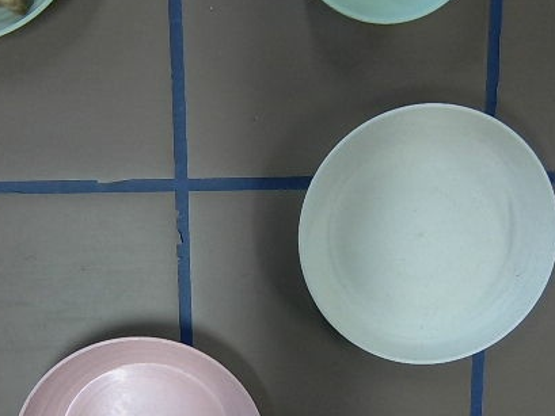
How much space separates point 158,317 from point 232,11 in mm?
248

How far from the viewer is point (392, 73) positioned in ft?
1.632

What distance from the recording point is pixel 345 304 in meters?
0.503

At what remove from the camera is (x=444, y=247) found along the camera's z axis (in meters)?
0.507

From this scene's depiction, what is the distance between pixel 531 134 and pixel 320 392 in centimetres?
27.1

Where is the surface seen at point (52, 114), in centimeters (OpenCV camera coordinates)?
(-17.4, -7.2, 48.8)

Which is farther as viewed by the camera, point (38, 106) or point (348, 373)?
point (348, 373)

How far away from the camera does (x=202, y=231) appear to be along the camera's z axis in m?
0.503

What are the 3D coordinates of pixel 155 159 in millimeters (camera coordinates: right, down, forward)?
(-96, -38, 495)

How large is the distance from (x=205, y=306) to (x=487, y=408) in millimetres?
257

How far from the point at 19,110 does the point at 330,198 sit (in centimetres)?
24.9

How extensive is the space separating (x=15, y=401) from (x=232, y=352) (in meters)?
0.185

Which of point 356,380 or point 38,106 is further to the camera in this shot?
point 356,380

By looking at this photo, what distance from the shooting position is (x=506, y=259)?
1.667 ft

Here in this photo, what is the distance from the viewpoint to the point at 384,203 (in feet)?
1.644

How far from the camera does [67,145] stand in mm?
491

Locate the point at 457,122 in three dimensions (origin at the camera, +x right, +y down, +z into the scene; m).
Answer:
(0.136, -0.064, 0.481)

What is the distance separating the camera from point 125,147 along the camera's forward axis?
1.619ft

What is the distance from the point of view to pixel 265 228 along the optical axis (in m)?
0.505

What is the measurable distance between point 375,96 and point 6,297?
335mm
